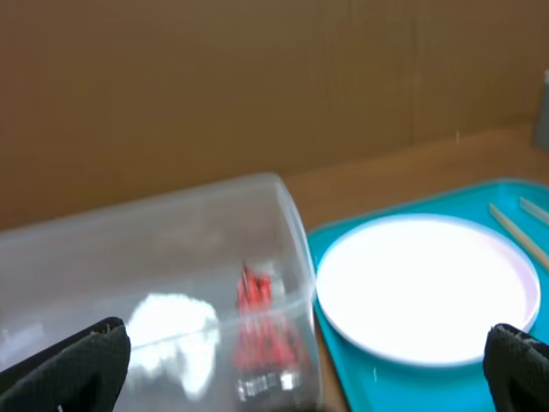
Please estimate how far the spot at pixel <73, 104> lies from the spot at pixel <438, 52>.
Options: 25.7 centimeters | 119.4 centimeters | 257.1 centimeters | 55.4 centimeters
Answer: 55.4 centimeters
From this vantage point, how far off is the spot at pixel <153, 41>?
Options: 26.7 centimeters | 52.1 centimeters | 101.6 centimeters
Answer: 52.1 centimeters
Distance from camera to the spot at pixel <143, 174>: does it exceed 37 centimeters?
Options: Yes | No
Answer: Yes
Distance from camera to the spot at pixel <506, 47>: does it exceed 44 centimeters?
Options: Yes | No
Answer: Yes
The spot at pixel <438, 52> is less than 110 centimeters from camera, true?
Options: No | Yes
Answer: Yes
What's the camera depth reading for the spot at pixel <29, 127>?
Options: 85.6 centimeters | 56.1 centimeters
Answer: 56.1 centimeters
